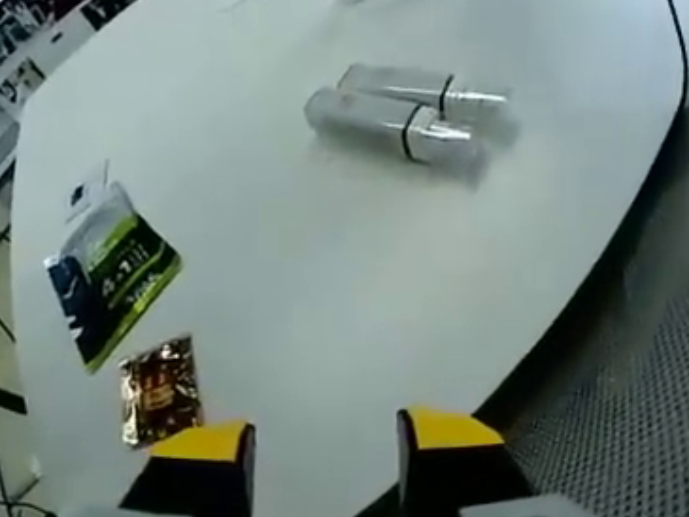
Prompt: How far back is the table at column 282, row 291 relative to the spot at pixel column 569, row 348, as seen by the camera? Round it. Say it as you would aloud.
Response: Six centimetres

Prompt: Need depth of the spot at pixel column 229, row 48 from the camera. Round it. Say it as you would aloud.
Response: Forty-two centimetres

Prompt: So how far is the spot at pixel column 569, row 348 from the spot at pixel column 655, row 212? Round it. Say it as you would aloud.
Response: Ten centimetres

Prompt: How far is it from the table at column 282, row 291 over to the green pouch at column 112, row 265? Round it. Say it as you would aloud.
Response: Sixteen centimetres

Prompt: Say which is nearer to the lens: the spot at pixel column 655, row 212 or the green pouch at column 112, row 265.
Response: The spot at pixel column 655, row 212

